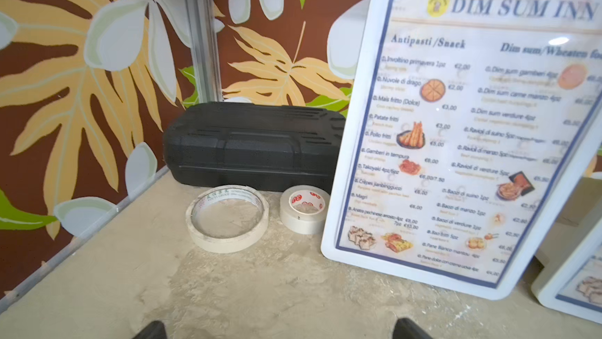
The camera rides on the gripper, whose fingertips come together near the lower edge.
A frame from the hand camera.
### Relative to the gripper's current aim, how far over and up or down is the black case near (263, 147)? Answer in centimeters.
left 2.1 cm and up 1.7 cm

### The framed menus near (483, 101) — how much sideways and how much up or down to line up? Answer in centimeters.
right 14.1 cm and up 7.3 cm

### How far ahead of your fingertips is the big tape roll near (231, 244), counting only the way the gripper faces? Answer in centimeters.
~12.8 cm

### Tell me how much farther the gripper must advance to line up with the framed menus near (483, 101). Answer in centimeters.
~11.2 cm

### Is it a move to the right to line the TCP up with the big tape roll near (231, 244)? Yes or no?
no

### How far forward until the jaws are level with the black case near (263, 147)? Answer in centimeters.
~20.9 cm

